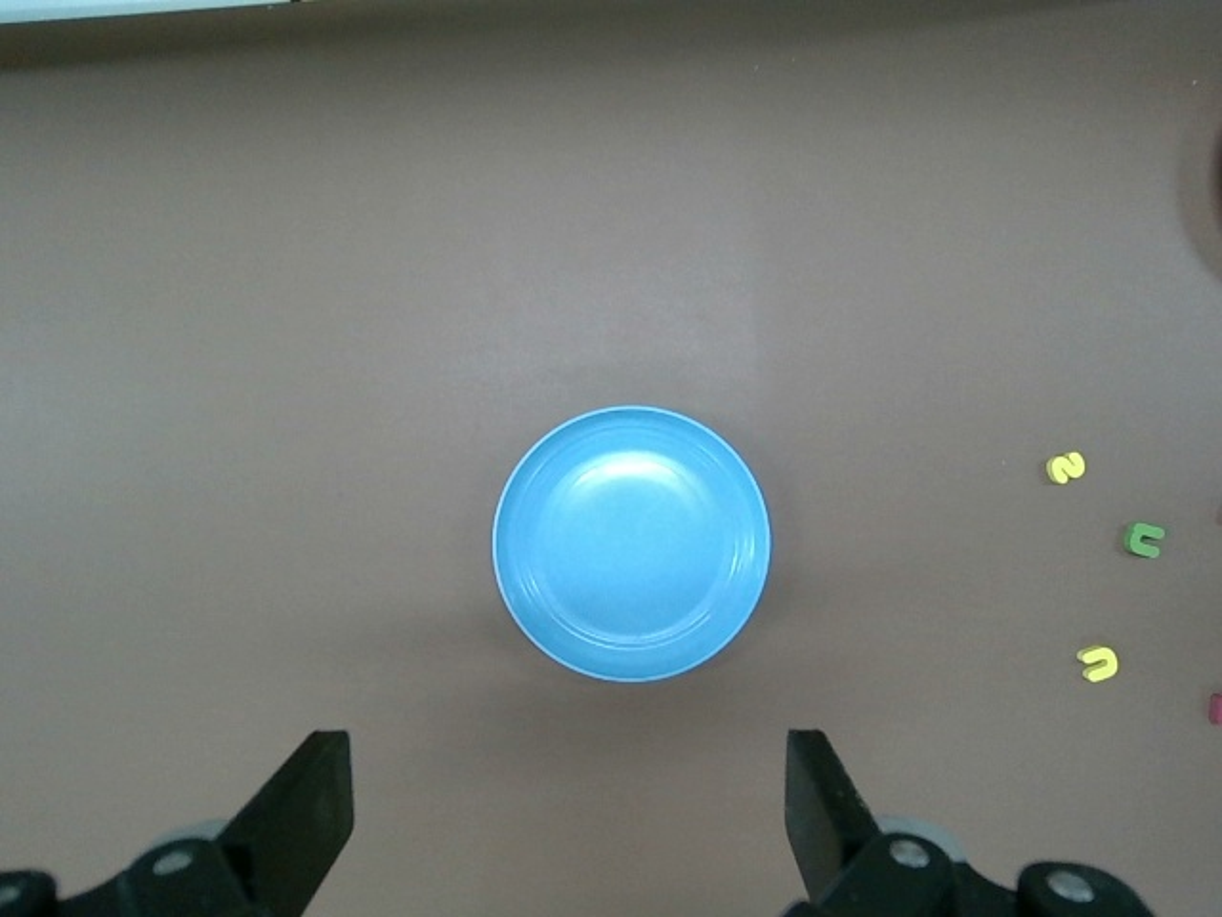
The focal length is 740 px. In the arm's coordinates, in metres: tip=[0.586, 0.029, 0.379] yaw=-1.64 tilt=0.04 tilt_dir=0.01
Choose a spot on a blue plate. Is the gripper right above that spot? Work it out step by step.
Blue plate: pixel (632, 543)
Spot straight below the gripper: (605, 527)
Error right in the image ≈ 0.019 m
Error up in the image ≈ -0.012 m
Image right, in the arm's axes = (cos(yaw), sin(yaw)) = (cos(-1.64), sin(-1.64)) = (-0.069, -0.998)
Image up, in the arm's axes = (-sin(yaw), cos(yaw)) = (0.998, -0.069)
Move = error right × image right + error up × image up = 0.019 × (-0.069, -0.998) + (-0.012) × (0.998, -0.069) = (-0.013, -0.018) m
Target = tip + move = (0.586, 0.029) + (-0.013, -0.018) = (0.573, 0.011) m
Length of the move = √((-0.013)² + (-0.018)²) = 0.022 m
Lined up (within 0.02 m)? 0.022 ≥ 0.02, so no
